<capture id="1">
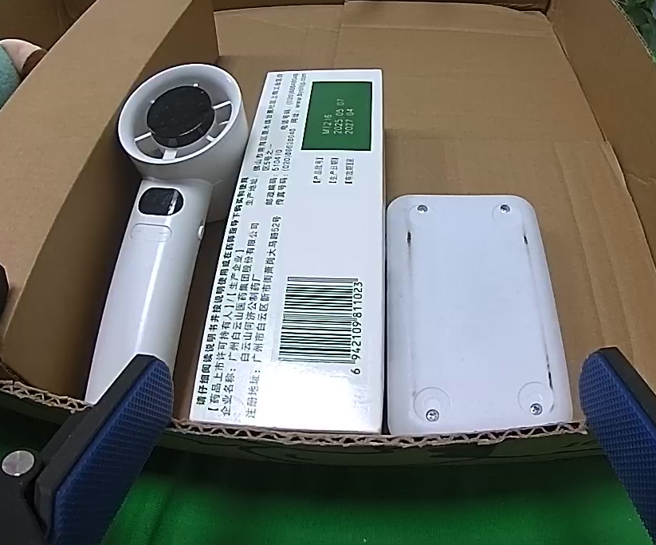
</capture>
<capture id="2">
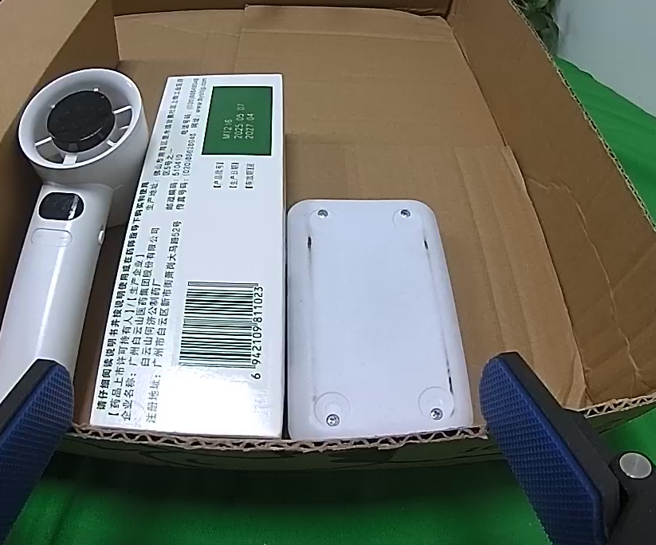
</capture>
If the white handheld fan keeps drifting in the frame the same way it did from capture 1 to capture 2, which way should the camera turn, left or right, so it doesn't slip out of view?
left
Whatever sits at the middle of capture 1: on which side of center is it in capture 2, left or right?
left
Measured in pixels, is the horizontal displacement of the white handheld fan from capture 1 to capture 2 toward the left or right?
left
